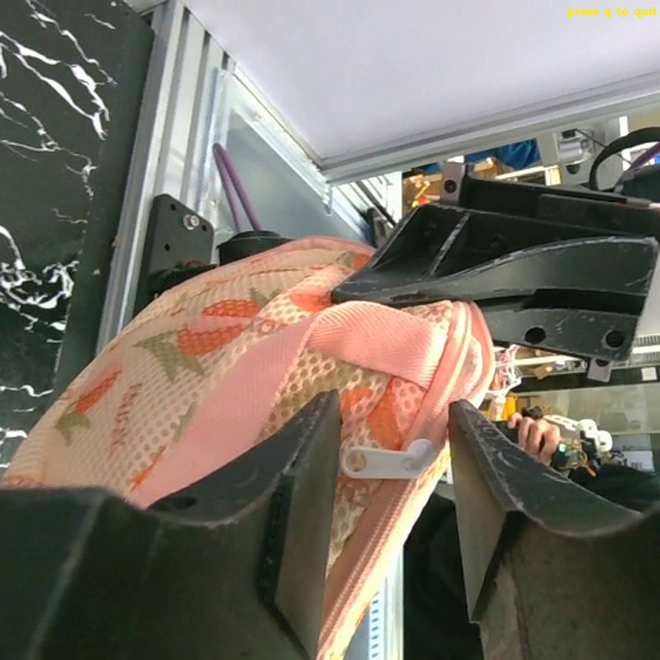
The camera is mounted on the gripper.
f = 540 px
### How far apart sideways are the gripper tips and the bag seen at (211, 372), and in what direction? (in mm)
Left by 53 mm.

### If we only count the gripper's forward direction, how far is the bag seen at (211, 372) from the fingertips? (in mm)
9 mm.

